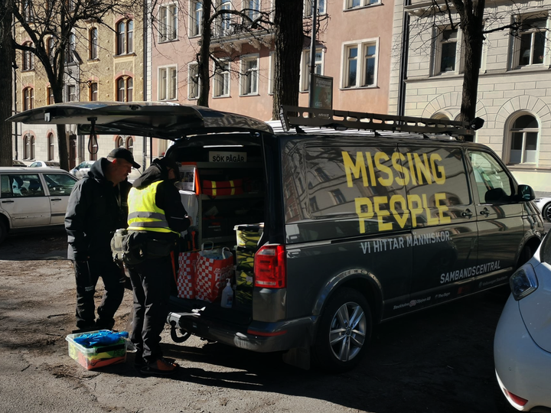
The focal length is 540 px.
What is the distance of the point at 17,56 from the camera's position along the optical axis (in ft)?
120

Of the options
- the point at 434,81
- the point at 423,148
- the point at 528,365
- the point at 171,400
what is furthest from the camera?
the point at 434,81

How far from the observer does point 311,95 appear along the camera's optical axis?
11.3 metres

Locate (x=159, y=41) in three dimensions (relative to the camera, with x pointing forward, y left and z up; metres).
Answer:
(33.53, 7.25, 10.31)

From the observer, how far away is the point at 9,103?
14.2 m

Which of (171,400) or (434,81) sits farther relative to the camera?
(434,81)

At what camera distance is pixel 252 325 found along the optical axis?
4.07 metres

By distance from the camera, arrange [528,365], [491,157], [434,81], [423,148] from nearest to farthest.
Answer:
[528,365], [423,148], [491,157], [434,81]

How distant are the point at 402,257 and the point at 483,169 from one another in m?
1.94

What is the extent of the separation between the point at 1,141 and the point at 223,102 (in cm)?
1787

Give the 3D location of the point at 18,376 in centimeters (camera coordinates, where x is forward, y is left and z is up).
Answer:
(434, 208, -138)

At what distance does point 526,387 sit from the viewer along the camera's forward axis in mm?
3105

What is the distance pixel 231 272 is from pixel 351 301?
1.12 meters

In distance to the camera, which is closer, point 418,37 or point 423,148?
point 423,148

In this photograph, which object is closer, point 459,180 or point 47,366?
point 47,366

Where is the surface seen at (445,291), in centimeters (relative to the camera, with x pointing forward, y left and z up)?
(551, -175, -87)

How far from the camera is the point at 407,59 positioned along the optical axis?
23.0 m

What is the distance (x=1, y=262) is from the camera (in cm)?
919

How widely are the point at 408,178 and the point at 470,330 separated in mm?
1931

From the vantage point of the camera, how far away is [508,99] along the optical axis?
67.7ft

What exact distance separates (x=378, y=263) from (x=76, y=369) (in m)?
2.75

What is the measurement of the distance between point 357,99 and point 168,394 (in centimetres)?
2212

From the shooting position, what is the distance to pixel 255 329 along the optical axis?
403 centimetres
